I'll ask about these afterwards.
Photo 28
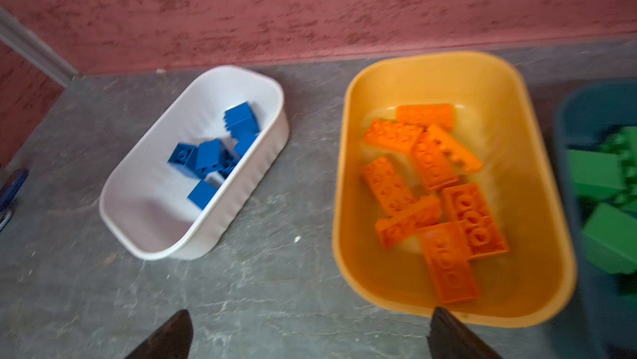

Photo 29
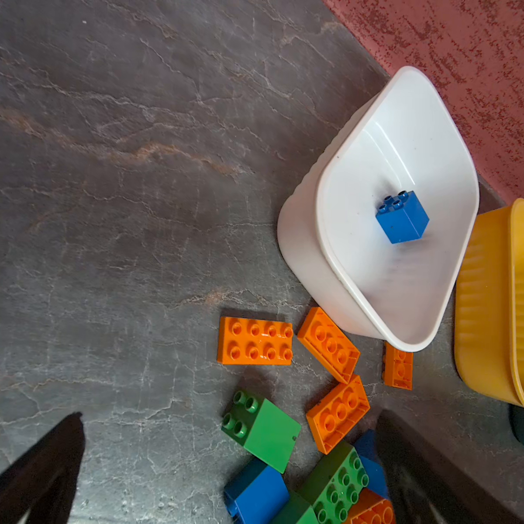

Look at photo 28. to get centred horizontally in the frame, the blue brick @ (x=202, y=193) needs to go right.
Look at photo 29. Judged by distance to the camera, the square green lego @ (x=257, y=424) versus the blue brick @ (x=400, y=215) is closer.
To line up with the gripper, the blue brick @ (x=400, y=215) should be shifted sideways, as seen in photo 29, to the left.
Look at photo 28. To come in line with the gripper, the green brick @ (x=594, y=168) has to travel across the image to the left.
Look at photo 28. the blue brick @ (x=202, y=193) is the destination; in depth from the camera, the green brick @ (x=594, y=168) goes farther
